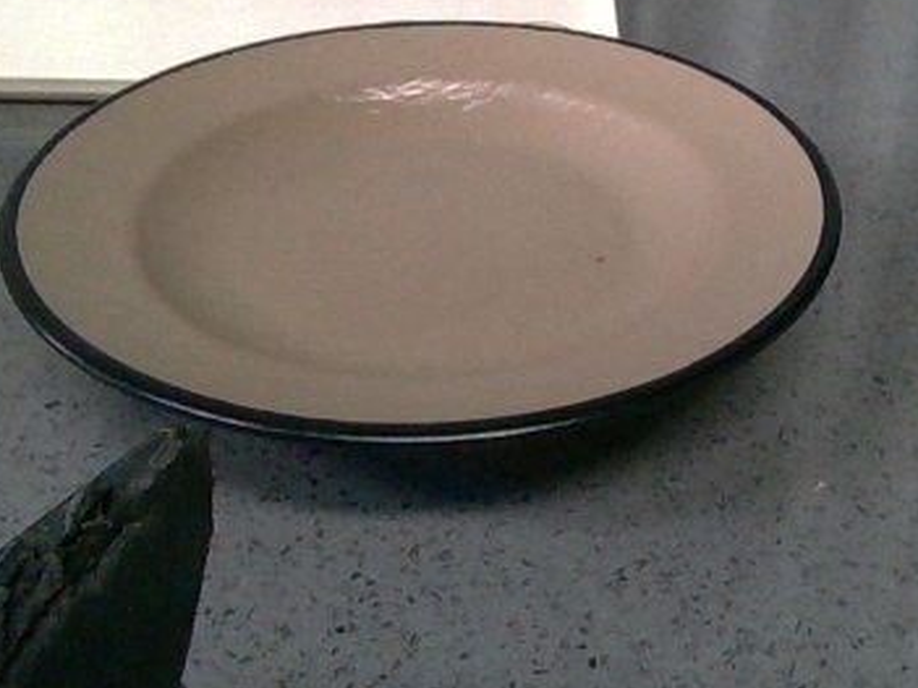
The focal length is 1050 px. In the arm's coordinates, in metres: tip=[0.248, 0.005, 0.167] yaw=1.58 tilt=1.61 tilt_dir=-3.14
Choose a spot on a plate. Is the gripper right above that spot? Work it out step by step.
Plate: pixel (425, 228)
Spot straight below the gripper: below the image
Error right in the image ≈ -0.041 m
Error up in the image ≈ 0.206 m
Image right, in the arm's axes = (cos(yaw), sin(yaw)) = (cos(1.58), sin(1.58)) = (-0.009, 1.000)
Image up, in the arm's axes = (-sin(yaw), cos(yaw)) = (-1.000, -0.009)
Move = error right · image right + error up · image up = -0.041 · (-0.009, 1.000) + 0.206 · (-1.000, -0.009) = (-0.206, -0.043) m
New position = tip + move = (0.248, 0.005) + (-0.206, -0.043) = (0.042, -0.038) m
Distance to move = √((-0.206)² + (-0.043)²) = 0.210 m
Lined up (within 0.02 m)? 0.210 ≥ 0.02, so no
